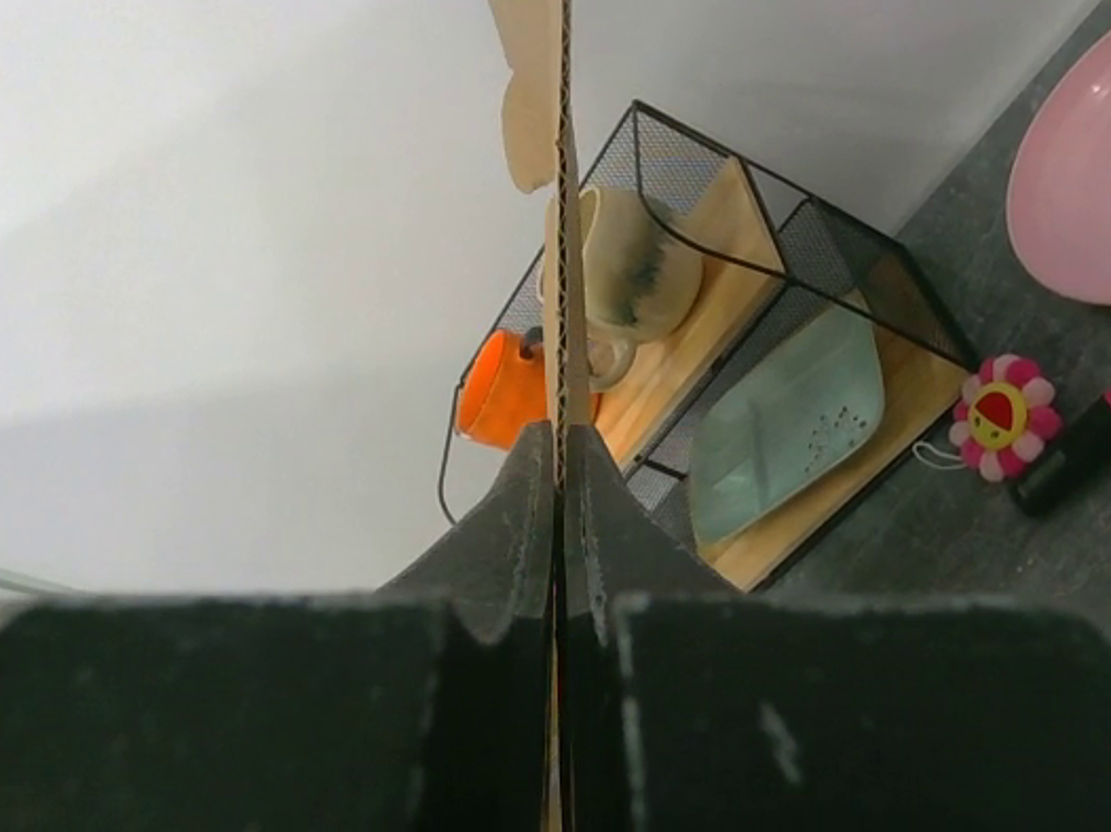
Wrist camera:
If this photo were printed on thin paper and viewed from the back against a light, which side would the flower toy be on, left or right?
left
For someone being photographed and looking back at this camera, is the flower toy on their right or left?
left
